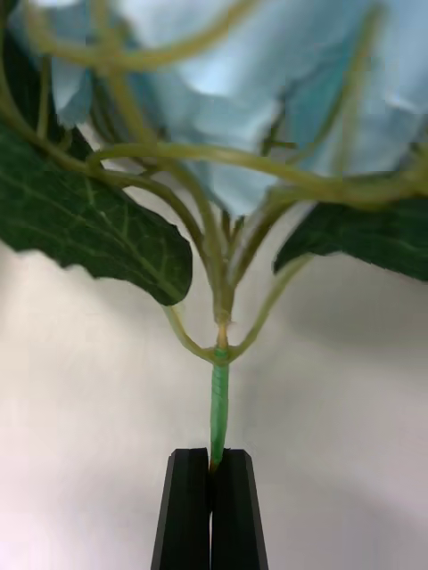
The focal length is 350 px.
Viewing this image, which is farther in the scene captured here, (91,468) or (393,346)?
(91,468)

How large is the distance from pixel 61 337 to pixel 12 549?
0.099 m

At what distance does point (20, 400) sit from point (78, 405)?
22 mm

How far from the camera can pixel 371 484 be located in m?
0.114

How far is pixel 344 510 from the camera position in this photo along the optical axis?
0.117m

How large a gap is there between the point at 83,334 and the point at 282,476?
0.082 meters

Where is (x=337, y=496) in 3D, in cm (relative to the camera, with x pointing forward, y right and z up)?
(11.6, 4.2, -7.1)

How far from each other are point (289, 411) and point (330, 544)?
53 millimetres

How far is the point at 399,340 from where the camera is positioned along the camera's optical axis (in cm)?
10.3

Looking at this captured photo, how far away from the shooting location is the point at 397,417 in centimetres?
10.8

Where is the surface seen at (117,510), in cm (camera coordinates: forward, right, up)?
(13.0, -3.6, -8.5)

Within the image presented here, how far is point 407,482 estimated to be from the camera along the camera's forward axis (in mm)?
112

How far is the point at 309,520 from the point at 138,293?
0.322ft

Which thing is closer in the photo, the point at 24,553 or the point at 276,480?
the point at 276,480

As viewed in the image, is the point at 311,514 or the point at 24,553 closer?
the point at 311,514

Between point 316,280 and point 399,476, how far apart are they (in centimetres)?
7.1

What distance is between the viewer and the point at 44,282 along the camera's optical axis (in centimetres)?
11.5

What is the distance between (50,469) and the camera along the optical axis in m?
0.131

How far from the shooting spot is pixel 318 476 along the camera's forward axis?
11.6cm

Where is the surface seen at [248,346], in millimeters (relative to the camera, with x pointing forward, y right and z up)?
(109, 11, -19)

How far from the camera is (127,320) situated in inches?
4.46
